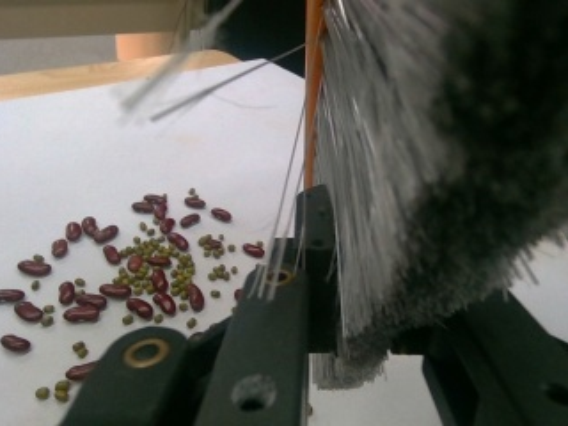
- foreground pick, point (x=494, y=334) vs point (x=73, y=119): Point (x=494, y=334).
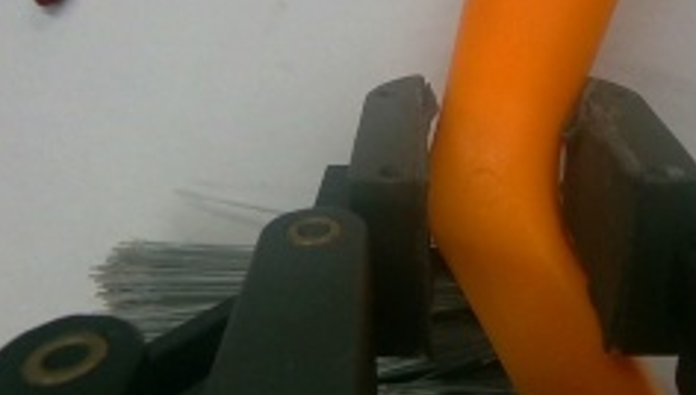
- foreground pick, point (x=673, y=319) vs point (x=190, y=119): Point (x=673, y=319).
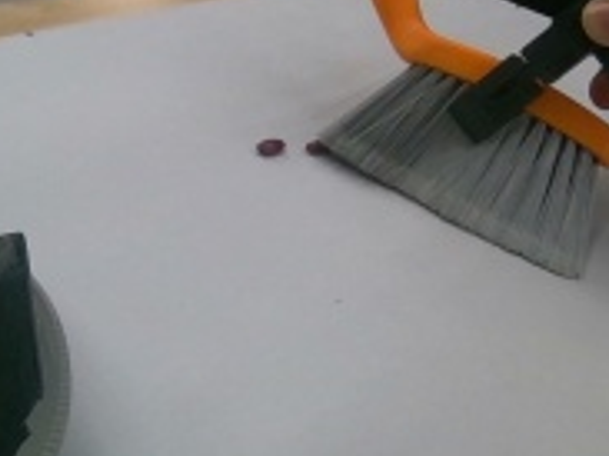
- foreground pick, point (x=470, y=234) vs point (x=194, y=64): Point (x=470, y=234).
